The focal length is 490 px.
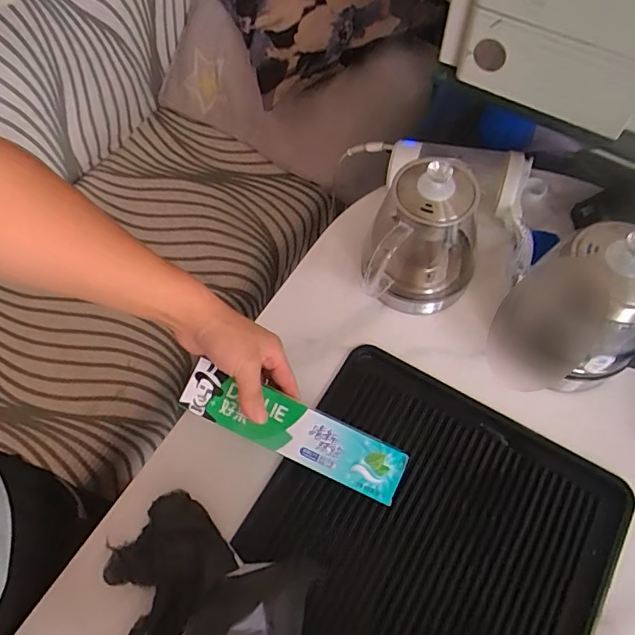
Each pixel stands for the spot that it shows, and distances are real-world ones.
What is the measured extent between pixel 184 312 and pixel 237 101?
88.6 cm

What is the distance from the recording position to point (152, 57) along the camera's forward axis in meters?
1.163

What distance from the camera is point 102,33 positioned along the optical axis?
1.018m

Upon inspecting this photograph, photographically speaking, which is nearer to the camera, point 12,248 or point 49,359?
point 12,248

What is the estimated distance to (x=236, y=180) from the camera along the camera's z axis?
114.7 cm

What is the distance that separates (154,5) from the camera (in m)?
1.098

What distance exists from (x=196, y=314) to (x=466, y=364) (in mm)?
328

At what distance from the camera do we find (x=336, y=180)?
1088 millimetres

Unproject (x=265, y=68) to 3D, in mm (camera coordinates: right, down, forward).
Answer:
(-103, -494, 973)

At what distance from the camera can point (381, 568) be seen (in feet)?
1.694

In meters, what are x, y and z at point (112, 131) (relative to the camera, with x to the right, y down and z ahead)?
(-0.487, -0.441, 1.163)

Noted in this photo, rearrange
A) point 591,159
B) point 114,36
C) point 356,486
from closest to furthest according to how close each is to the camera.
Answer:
point 356,486 → point 591,159 → point 114,36

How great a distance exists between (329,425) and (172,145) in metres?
0.985

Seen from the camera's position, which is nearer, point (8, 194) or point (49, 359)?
point (8, 194)

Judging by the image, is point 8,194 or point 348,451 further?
point 348,451

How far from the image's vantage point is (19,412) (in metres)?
0.900

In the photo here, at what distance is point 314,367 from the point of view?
59.1cm

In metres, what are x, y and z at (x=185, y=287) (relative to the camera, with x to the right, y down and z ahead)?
(-0.117, -0.026, 0.432)

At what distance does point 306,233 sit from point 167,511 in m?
0.723

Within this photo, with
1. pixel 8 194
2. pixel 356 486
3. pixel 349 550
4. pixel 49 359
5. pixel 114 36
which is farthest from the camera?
pixel 114 36

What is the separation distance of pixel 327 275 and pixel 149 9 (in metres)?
0.860

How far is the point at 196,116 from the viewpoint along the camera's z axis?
1.242 m

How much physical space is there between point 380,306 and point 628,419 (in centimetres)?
31.2
